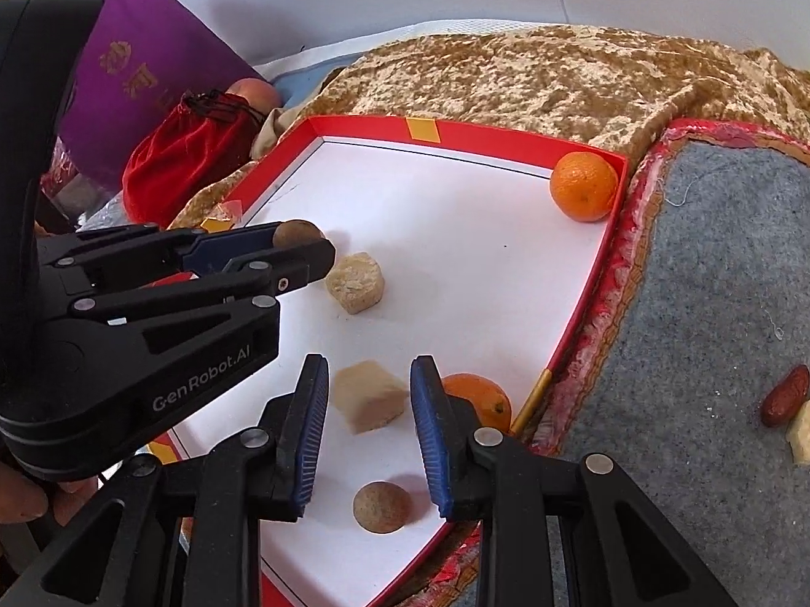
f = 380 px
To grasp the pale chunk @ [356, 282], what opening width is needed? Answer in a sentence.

From the image, the width of the pale chunk @ [356, 282] is estimated at 1.1 in.

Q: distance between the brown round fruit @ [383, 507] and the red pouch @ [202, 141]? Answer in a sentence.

The estimated distance from the red pouch @ [202, 141] to the brown round fruit @ [383, 507] is 13.1 in.

